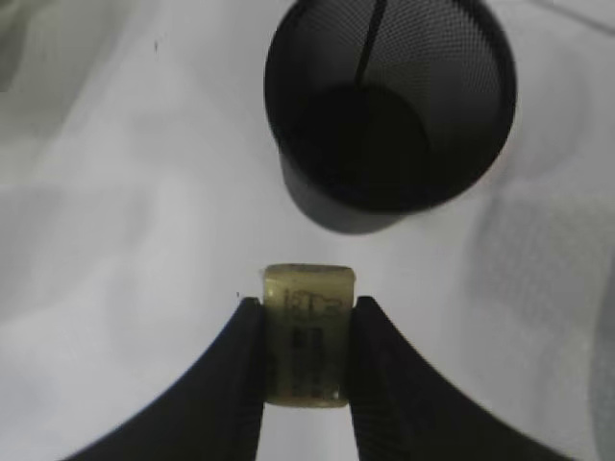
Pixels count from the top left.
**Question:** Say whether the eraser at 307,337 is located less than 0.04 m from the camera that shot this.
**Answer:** no

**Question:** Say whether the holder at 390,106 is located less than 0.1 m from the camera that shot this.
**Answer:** no

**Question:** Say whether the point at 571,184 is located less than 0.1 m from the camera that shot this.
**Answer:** no

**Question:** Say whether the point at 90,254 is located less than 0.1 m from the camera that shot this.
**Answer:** no

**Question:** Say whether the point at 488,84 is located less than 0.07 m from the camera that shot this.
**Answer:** no

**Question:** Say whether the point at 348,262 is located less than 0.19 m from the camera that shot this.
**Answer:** no

